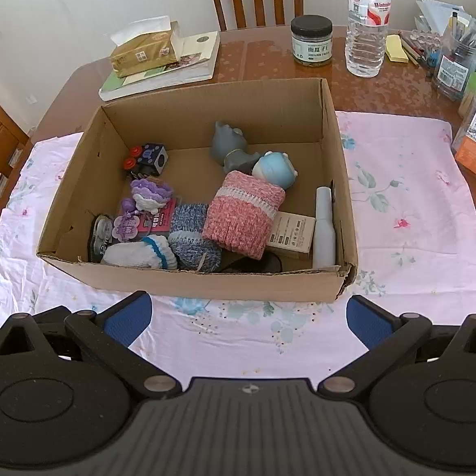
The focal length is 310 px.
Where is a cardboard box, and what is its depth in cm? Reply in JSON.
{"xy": [282, 116], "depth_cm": 34.7}
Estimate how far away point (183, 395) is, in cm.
5.2
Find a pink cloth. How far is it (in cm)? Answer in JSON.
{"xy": [418, 230], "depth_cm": 31.0}
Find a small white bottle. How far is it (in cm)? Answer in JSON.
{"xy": [325, 233], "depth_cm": 29.4}
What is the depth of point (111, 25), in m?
1.110
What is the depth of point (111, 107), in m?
0.342
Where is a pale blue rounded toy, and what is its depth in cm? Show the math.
Location: (275, 169)
Opposite edges: (258, 160), (296, 176)
Size in pixels = √((296 − 258)² + (176 − 160)²) = 41 px
True size ≈ 4.5 cm
Depth = focal length × true size / size in pixels = 310 × 4.5 / 41 = 34.0 cm
